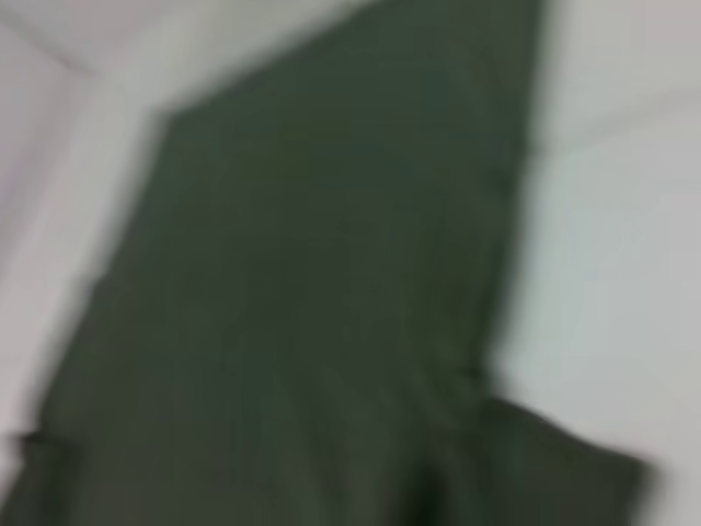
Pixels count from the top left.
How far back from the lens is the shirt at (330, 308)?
The depth is 18.3 inches.
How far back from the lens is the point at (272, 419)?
The depth is 17.8 inches.
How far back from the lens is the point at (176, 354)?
The depth is 22.4 inches.
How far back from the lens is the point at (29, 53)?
The depth is 41.4 inches.
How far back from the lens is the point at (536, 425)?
The depth is 12.7 inches.
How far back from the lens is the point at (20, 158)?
The depth is 40.2 inches.
